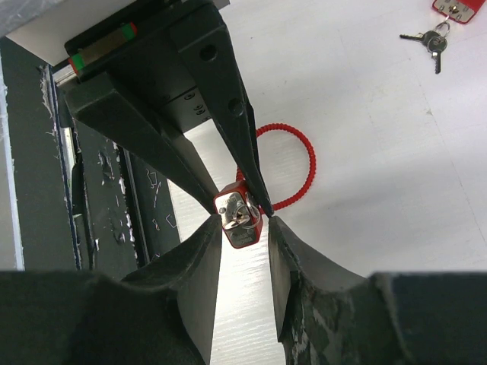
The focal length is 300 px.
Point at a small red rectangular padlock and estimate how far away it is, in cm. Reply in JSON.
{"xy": [236, 204], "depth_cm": 16.0}
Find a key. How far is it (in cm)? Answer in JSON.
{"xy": [437, 46], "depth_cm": 25.1}
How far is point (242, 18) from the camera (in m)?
0.292
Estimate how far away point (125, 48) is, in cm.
11.2
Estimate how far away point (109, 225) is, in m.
0.283
